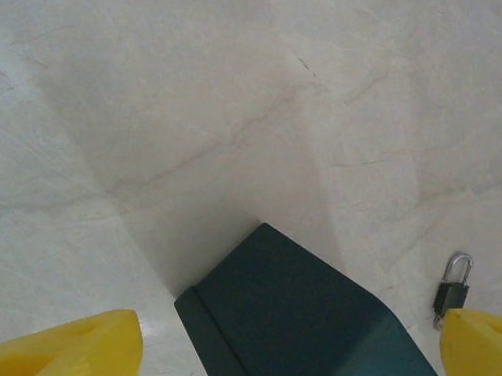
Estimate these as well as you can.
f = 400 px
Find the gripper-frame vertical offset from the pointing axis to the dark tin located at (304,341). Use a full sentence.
The up/down offset of the dark tin located at (304,341) from the tool axis, in the gripper's own frame, is 6.4 cm down.

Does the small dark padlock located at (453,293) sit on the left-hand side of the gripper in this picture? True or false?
false

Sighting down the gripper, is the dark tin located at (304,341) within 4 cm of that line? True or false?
false

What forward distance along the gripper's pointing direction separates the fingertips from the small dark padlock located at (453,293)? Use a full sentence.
Along the gripper's pointing direction, the small dark padlock located at (453,293) lies ahead of the fingertips by 21.2 cm.

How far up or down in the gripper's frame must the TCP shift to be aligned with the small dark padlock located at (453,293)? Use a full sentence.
For the arm to point straight at the small dark padlock located at (453,293), its up/down shift in gripper coordinates is 17.9 cm down.

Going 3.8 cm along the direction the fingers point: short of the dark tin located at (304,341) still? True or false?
true

